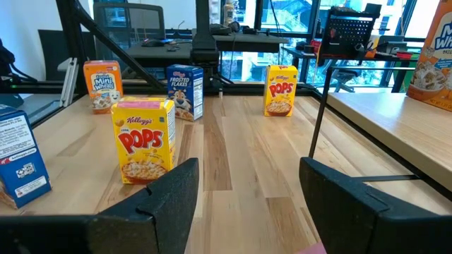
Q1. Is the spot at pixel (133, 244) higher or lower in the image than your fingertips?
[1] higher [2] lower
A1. [2] lower

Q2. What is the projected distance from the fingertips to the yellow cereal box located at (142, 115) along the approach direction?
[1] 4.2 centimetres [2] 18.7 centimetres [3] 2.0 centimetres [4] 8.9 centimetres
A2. [2] 18.7 centimetres

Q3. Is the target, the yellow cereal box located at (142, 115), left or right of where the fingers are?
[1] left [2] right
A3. [1] left

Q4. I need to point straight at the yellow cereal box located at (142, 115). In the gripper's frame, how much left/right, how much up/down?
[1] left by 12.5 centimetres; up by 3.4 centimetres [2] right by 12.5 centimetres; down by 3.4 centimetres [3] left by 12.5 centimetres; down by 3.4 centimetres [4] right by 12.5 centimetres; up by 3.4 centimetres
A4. [3] left by 12.5 centimetres; down by 3.4 centimetres

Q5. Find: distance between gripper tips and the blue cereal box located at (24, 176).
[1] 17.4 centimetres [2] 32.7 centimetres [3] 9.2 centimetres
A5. [2] 32.7 centimetres

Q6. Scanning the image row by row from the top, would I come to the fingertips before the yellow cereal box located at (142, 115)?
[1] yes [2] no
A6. [2] no

